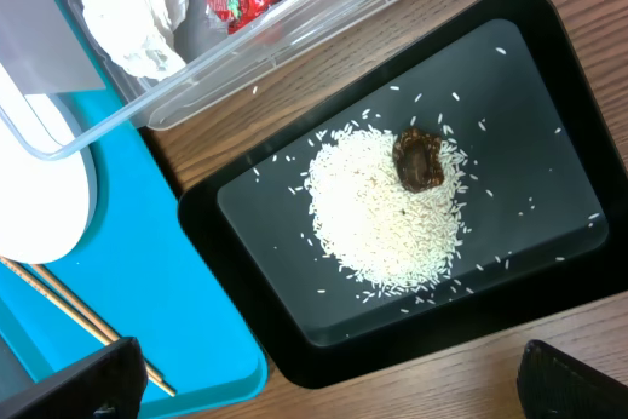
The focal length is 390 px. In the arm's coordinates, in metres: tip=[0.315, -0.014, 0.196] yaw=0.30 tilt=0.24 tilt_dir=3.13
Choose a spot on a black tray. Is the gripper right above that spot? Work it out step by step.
Black tray: at (330, 338)
Where the gripper would land: (393, 171)
Offset right in the picture ~ -0.046 m
Offset up in the picture ~ -0.153 m
Picture right, in the arm's axes = (cos(yaw), sin(yaw)) = (cos(0.30), sin(0.30)) = (0.955, 0.296)
Picture up, in the arm's axes = (-sin(yaw), cos(yaw)) = (-0.296, 0.955)
Move = offset right * picture right + offset up * picture up = -0.046 * (0.955, 0.296) + (-0.153) * (-0.296, 0.955) = (0.001, -0.160) m
New position = tip + move = (0.315, -0.014) + (0.001, -0.160) = (0.316, -0.174) m
Distance to move = sqrt(0.001**2 + (-0.160)**2) = 0.160 m
Lined up (within 0.02 m)? 0.160 >= 0.02, so no
